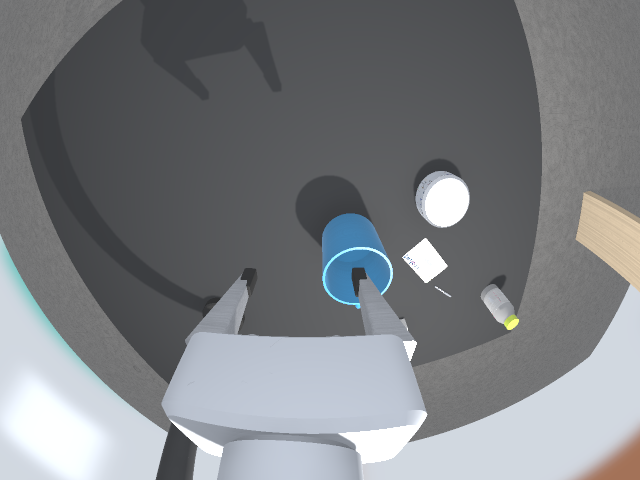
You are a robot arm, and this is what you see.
i need the depth for the bottle at (499,306)
No need to be exact.
=> 16 inches
Find the real distance, not the image one, between the can at (442,199) and the mug at (346,239). No need to be exact.
=> 6 inches
which one closer to camera, the card at (425,260) or the mug at (346,239)?
=> The mug
does the can at (442,199) sit closer to the lens than pixel (449,377) does
=> Yes
